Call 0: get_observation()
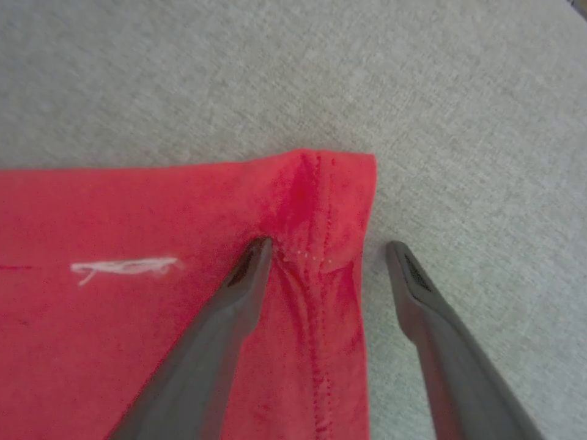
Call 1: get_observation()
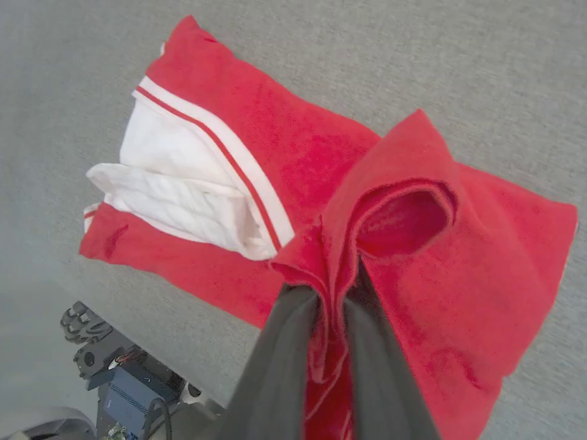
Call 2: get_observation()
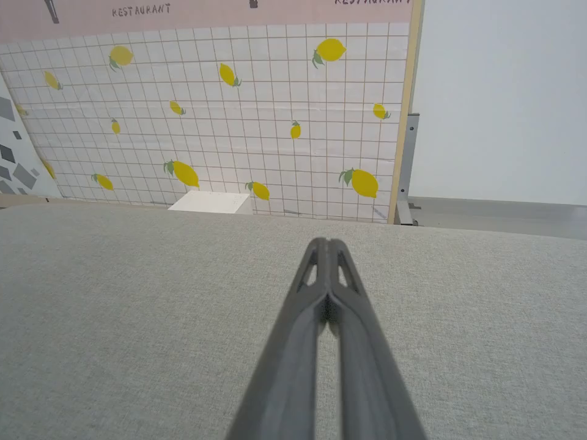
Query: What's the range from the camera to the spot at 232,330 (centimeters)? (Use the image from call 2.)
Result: 26.8 cm
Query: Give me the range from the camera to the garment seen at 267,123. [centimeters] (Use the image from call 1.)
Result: 19.0 cm
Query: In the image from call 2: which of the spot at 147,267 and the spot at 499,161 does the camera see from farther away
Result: the spot at 499,161
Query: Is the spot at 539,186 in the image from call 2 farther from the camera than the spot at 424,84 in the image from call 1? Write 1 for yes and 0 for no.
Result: 1
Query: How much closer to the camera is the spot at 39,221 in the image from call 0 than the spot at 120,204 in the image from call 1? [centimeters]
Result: 13.5 cm
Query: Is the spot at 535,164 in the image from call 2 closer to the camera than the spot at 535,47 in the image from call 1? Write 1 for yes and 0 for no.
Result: 0
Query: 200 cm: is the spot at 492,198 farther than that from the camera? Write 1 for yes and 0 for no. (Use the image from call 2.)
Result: 0
